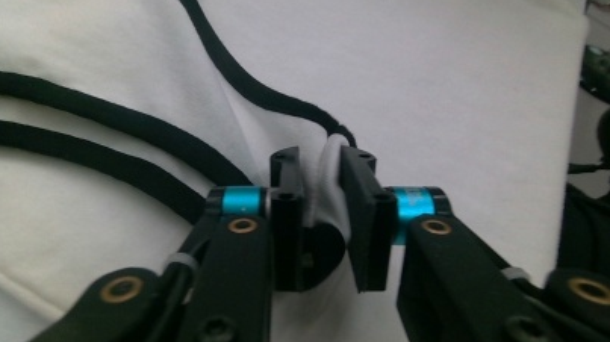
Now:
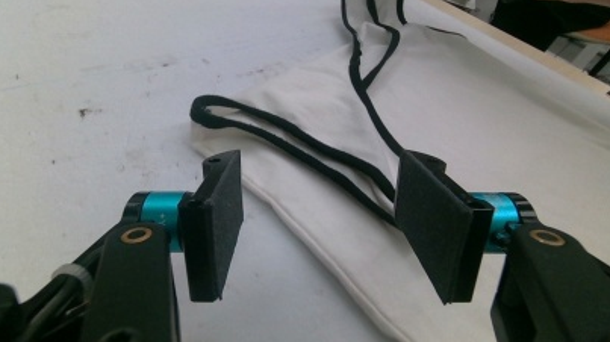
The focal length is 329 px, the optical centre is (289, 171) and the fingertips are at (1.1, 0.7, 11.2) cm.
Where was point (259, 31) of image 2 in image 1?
out of view
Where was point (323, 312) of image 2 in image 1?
out of view
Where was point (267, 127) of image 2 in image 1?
out of view
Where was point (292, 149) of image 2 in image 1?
[40, 139]
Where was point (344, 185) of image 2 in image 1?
[151, 192]
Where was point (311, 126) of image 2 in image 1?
[79, 71]
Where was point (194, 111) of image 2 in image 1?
out of view
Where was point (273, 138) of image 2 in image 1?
out of view
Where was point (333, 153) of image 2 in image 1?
[132, 125]
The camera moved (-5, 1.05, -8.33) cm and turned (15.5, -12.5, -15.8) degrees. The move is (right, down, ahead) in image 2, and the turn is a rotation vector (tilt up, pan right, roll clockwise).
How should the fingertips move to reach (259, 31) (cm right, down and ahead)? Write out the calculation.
Match in image 1: out of view, so can't triangulate
Depth ≈ 32.6 cm
Right of the camera = (x − centre x) × depth / focal length = (259 − 289) × 32.6 / 329 = -3.0 cm
Down from the camera = (y − centre y) × depth / focal length = (31 − 171) × 32.6 / 329 = -13.9 cm
From the fingertips = (right, down, depth) − fingertips = (-3.0, -13.9, 32.6) − (1.1, 0.7, 11.2) = (-4.1, -14.6, 21.4) cm
Would the fingertips close on that exact spot? no
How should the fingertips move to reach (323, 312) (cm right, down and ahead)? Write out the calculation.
Match in image 1: out of view, so can't triangulate
Depth ≈ 14.7 cm
Right of the camera = (x − centre x) × depth / focal length = (323 − 289) × 14.7 / 329 = 1.5 cm
Down from the camera = (y − centre y) × depth / focal length = (312 − 171) × 14.7 / 329 = 6.3 cm
From the fingertips = (right, down, depth) − fingertips = (1.5, 6.3, 14.7) − (1.1, 0.7, 11.2) = (0.4, 5.6, 3.5) cm
Would the fingertips close on that exact spot? no
